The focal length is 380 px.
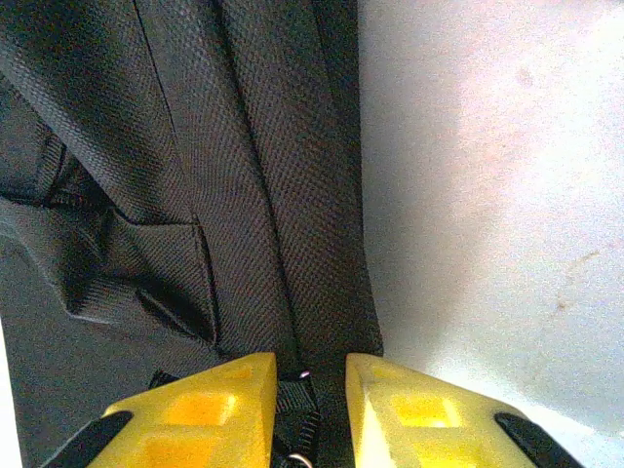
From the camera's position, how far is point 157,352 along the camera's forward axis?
0.138 m

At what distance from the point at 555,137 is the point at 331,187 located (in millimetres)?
44

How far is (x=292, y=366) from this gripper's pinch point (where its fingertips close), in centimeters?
0.6

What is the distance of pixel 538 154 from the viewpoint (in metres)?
0.074

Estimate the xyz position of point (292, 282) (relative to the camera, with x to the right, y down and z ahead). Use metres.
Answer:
(-0.004, 0.011, 0.088)

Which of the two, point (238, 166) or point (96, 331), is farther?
point (96, 331)

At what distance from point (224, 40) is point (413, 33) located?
0.041m

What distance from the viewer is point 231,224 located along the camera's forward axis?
3.59 inches

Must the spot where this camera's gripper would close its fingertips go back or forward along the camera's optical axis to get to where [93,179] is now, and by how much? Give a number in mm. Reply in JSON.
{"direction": "forward", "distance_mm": 26}

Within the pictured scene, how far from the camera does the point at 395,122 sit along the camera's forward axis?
9.1 centimetres

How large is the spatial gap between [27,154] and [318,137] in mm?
109

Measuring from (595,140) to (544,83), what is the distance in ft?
0.045

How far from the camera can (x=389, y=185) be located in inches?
3.80

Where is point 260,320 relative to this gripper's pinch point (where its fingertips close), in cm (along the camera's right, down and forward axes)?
(-1.3, -1.2, 0.0)

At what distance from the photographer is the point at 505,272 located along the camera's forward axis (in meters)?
0.084

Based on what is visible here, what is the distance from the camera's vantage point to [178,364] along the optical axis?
131mm

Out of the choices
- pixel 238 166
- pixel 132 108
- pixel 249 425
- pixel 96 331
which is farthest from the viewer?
pixel 96 331

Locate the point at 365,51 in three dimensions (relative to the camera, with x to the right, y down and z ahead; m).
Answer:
(0.013, -0.044, 0.092)

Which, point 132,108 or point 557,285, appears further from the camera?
point 132,108

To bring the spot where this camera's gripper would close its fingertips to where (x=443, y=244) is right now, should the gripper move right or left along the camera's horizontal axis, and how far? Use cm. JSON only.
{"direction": "right", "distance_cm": 3.0}

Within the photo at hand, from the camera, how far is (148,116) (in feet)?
0.340

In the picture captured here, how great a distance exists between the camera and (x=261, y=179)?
0.083 meters

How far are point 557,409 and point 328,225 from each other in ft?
0.213

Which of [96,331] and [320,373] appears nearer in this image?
[320,373]

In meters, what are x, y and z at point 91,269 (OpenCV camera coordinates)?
(-0.072, 0.012, 0.125)

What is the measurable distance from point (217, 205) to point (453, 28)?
64 millimetres

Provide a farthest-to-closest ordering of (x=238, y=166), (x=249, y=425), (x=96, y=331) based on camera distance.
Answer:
(x=96, y=331) > (x=238, y=166) > (x=249, y=425)
